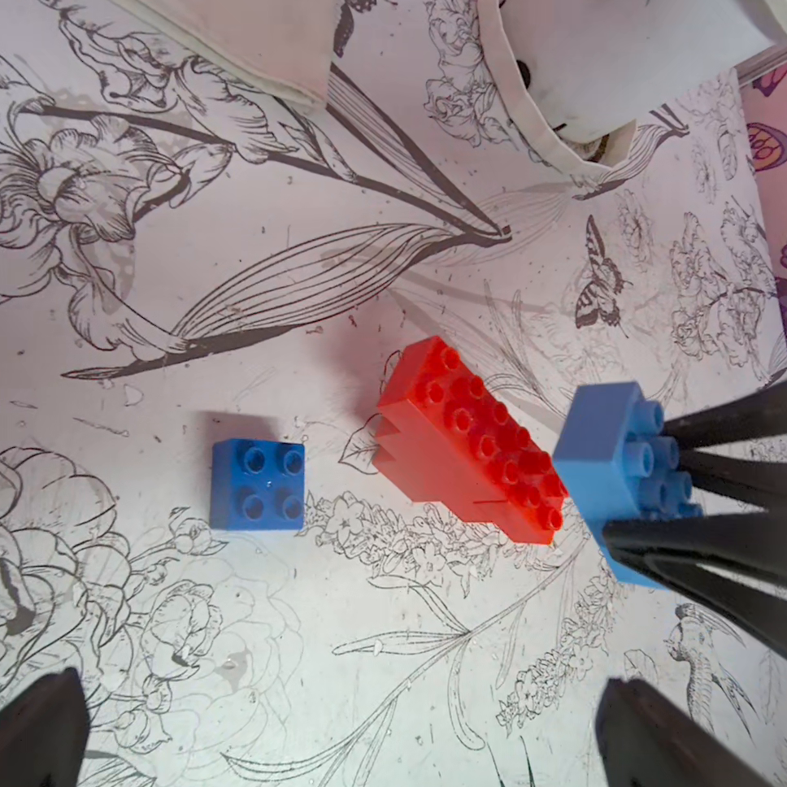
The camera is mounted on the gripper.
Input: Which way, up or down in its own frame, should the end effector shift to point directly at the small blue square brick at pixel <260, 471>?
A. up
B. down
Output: B
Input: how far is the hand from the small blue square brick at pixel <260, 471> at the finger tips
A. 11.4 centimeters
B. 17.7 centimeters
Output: A
